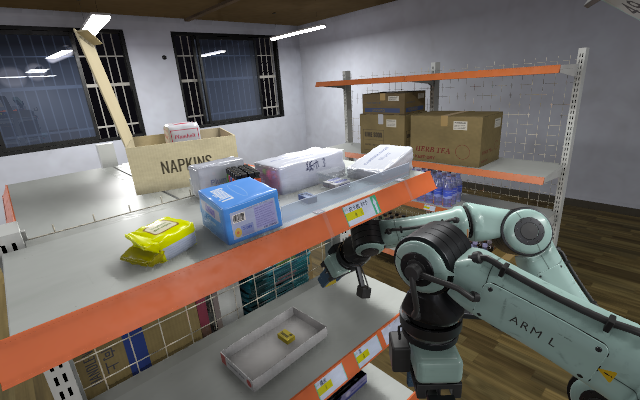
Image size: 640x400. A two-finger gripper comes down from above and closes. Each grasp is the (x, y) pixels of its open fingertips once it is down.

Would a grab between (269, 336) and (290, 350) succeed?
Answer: No

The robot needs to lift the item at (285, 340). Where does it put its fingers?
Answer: [[275, 344], [299, 336]]

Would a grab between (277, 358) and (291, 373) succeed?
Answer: Yes

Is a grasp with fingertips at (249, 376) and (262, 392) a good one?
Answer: No

